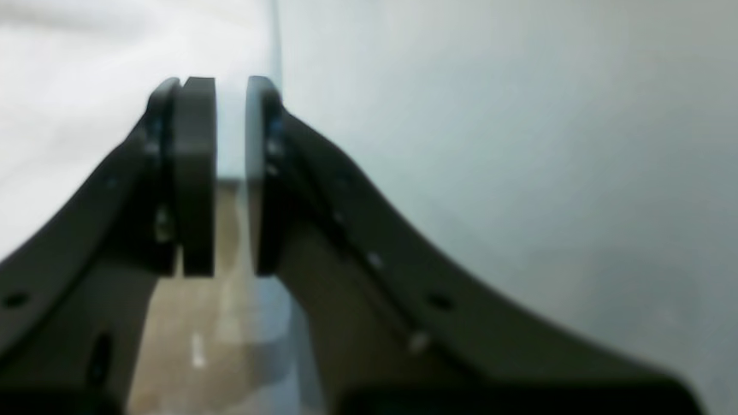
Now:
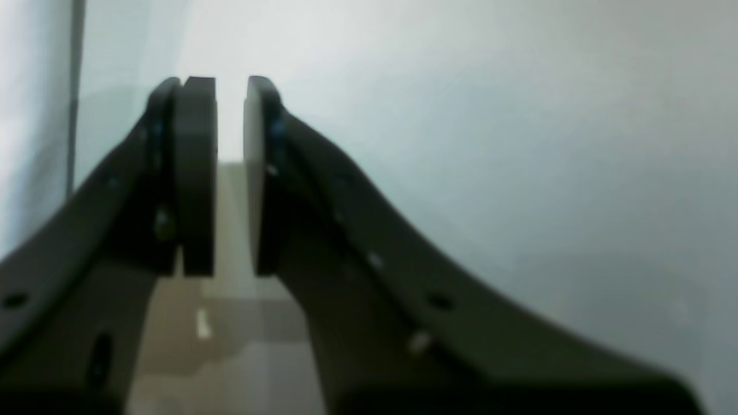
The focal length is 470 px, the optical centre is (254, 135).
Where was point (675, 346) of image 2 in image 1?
hidden
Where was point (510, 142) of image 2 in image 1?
[395, 173]
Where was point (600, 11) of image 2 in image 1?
[458, 57]
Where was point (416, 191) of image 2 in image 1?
hidden
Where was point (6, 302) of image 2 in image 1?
on the gripper
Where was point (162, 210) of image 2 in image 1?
on the gripper
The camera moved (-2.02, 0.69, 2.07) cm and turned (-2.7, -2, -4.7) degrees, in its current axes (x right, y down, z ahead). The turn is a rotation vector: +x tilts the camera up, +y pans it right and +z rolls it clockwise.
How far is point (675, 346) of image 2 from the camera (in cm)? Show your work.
Same point in image 1: hidden, so can't triangulate
Depth by eye ≈ 12.8 cm
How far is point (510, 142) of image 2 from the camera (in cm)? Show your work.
Same point in image 1: (395, 173)
Lens distortion: small
With the camera's turn undone = (395, 173) rotated by (2.7, 2, 4.7) degrees = (410, 163)
Parallax in x = 410 - 510 = -100 px
Pixels from centre = 410 - 254 = 156 px
Depth = (focal length · move right - pixels from centre · move ahead) / parallax = (470 · (-2.02) - 156 · 2.07) / (-100) = (-949.4 - 322.92) / (-100) = -1272.32 / (-100) = 12.7 cm
